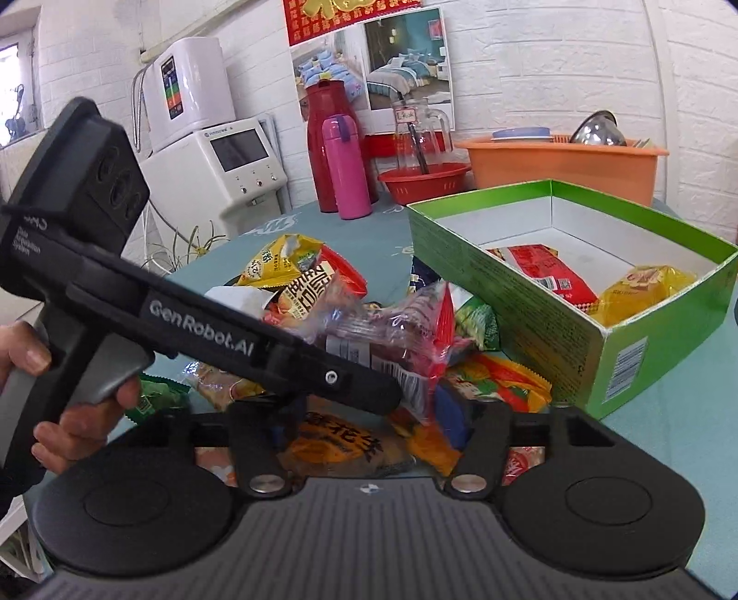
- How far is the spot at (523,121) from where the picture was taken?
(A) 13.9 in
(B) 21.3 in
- B
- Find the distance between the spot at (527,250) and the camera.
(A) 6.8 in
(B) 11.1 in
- B
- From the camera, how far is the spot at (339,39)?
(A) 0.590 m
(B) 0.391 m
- A
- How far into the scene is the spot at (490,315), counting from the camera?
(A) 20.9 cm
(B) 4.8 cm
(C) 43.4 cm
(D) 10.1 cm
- A
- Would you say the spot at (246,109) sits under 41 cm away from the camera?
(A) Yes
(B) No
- B
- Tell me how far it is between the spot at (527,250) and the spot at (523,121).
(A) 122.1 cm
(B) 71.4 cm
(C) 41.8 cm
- C
